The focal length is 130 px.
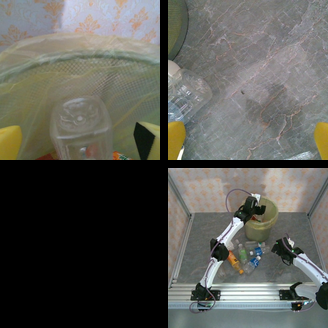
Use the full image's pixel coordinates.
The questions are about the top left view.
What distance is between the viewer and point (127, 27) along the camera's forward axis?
0.324 m

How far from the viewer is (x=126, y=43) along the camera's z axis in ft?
0.398

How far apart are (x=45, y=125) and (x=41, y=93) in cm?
5.5

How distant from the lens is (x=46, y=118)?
0.154 m

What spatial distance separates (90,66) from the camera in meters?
0.126

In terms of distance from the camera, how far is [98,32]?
0.297 metres

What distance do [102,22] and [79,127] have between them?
232mm

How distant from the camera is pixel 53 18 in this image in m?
0.229

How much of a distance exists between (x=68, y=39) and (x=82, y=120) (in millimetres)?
83

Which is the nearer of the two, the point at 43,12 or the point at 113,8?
the point at 43,12

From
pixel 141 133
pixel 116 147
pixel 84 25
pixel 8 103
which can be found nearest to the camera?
pixel 141 133

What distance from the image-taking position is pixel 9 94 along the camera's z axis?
0.102 m

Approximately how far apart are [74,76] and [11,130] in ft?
0.232

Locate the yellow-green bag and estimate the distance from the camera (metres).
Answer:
(80, 56), 0.118 metres

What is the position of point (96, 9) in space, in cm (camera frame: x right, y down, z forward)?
(3.3, -13.7, 25.4)

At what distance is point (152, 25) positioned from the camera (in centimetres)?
36.1

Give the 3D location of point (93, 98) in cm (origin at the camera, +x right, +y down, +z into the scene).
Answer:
(1.5, 2.1, 15.5)

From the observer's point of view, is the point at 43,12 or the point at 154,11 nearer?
the point at 43,12

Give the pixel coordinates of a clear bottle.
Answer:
(80, 121)
